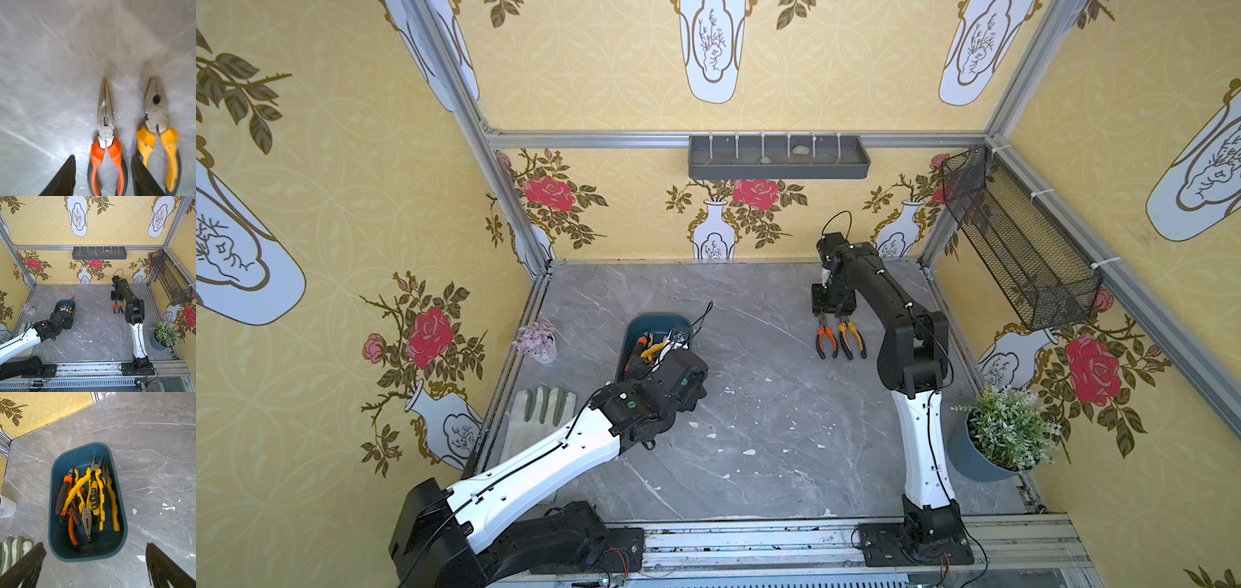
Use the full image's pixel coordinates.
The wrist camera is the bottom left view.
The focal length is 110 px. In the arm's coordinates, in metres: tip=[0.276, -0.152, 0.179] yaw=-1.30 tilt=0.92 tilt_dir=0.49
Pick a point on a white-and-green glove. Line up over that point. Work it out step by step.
White-and-green glove: at (10, 555)
Spot straight below the gripper: (113, 542)
Gap right in the image ~ -0.288 m
Gap up in the image ~ -0.031 m
Image right, in the arm's axes = (cos(yaw), sin(yaw)) = (cos(-1.30), sin(-1.30)) = (0.267, -0.964)
Image up, in the arm's axes = (-sin(yaw), cos(yaw)) = (0.964, 0.267)
Move = gap right * image right + gap up * image up = -0.288 * (0.267, -0.964) + (-0.031) * (0.964, 0.267) = (-0.107, 0.269) m
New position = tip + move = (0.276, -0.152) + (-0.107, 0.269) = (0.169, 0.117) m
Distance to move = sqrt((-0.107)**2 + 0.269**2) = 0.289 m
Lined up to begin with (within 0.02 m)? 0.289 >= 0.02, so no
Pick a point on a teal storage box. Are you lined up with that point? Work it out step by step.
Teal storage box: at (89, 559)
Spot straight below the gripper: (113, 542)
Gap right in the image ~ -0.038 m
Gap up in the image ~ -0.023 m
Image right, in the arm's axes = (cos(yaw), sin(yaw)) = (cos(-1.30), sin(-1.30)) = (0.267, -0.964)
Image up, in the arm's axes = (-sin(yaw), cos(yaw)) = (0.964, 0.267)
Move = gap right * image right + gap up * image up = -0.038 * (0.267, -0.964) + (-0.023) * (0.964, 0.267) = (-0.032, 0.030) m
New position = tip + move = (0.276, -0.152) + (-0.032, 0.030) = (0.244, -0.122) m
Distance to move = sqrt((-0.032)**2 + 0.030**2) = 0.044 m
Lined up (within 0.02 m)? 0.044 >= 0.02, so no
